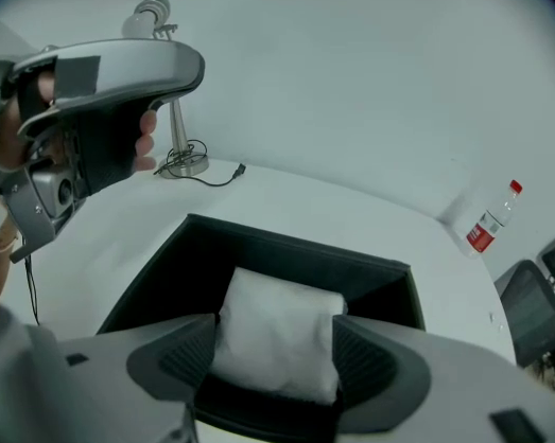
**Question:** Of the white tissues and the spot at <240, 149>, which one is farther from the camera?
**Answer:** the spot at <240, 149>

